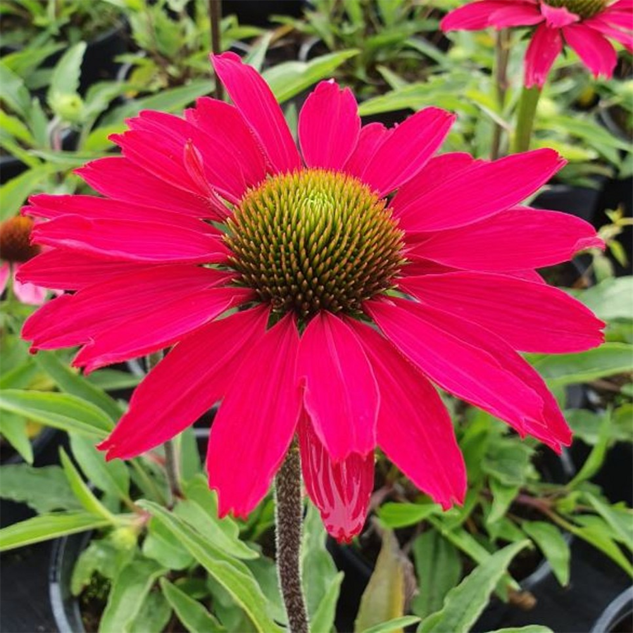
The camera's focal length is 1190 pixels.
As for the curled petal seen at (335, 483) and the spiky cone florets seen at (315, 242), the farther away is the spiky cone florets.
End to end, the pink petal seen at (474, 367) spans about 1.6 inches.
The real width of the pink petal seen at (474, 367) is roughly 0.5 inches.
